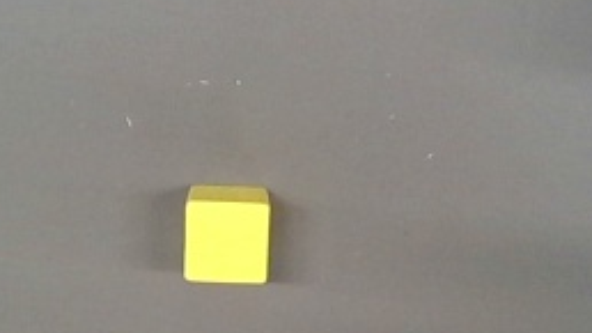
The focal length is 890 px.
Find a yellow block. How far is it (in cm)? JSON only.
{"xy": [228, 217], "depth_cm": 52.6}
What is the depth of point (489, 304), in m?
0.59
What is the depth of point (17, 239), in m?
0.58
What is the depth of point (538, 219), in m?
0.58
